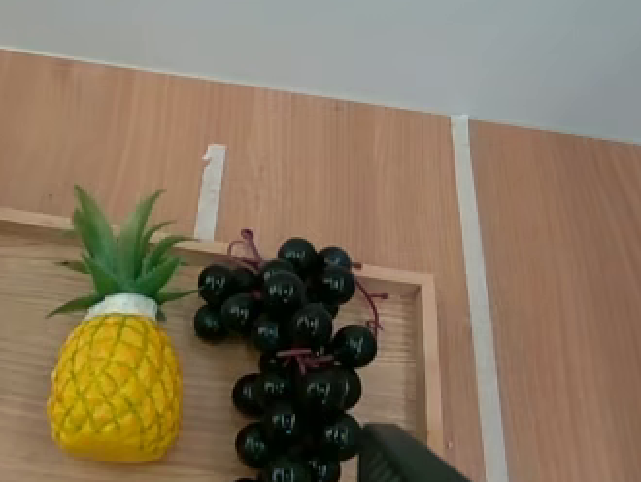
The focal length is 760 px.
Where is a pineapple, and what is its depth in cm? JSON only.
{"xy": [115, 399], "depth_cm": 31.5}
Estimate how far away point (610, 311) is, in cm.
44.6
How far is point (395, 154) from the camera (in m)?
0.498
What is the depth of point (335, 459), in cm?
33.2
